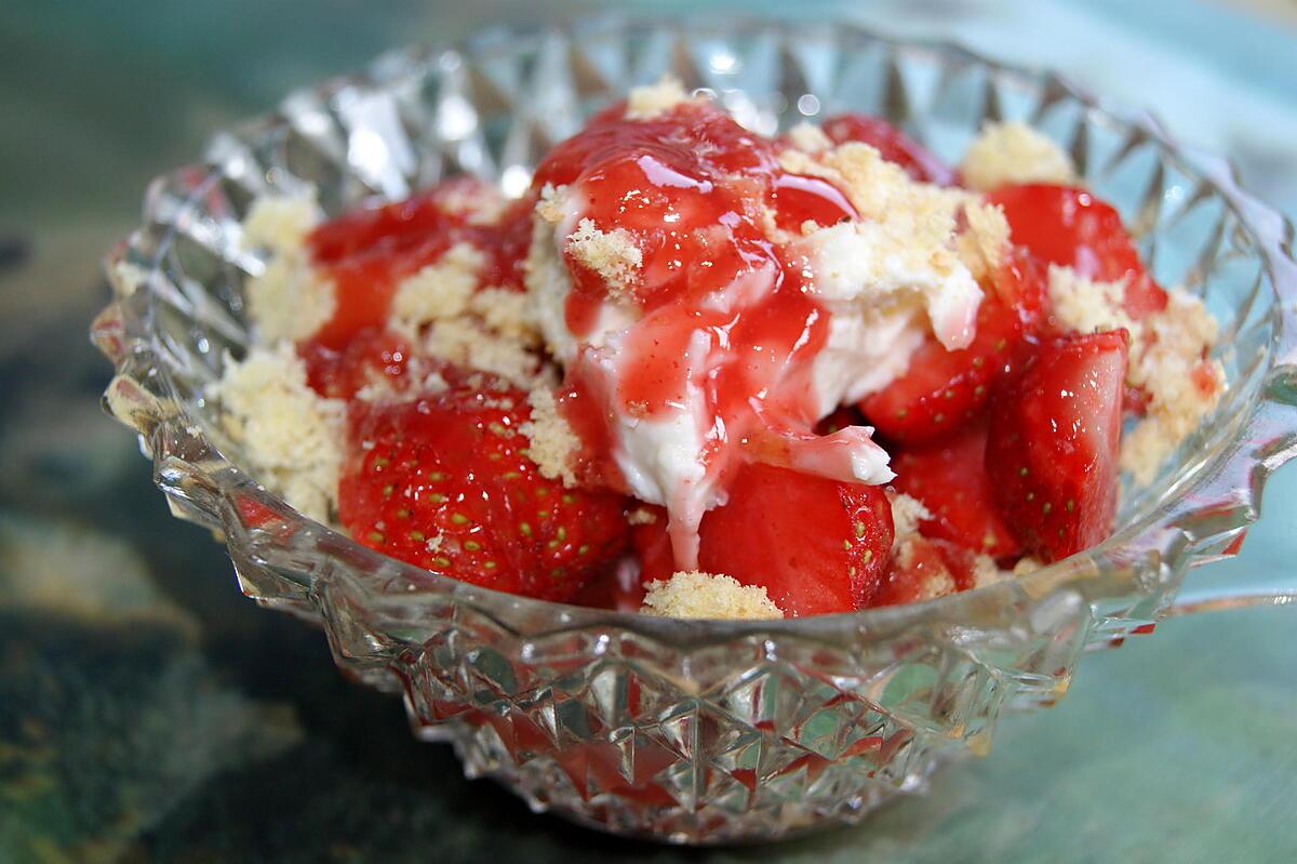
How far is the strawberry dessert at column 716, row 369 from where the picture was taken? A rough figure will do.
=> 173 mm
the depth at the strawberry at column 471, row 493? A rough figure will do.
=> 178 mm
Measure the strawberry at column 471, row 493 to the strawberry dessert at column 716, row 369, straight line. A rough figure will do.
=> 27 mm
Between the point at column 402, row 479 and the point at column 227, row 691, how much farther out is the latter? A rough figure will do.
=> 37 mm
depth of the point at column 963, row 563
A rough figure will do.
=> 184 mm
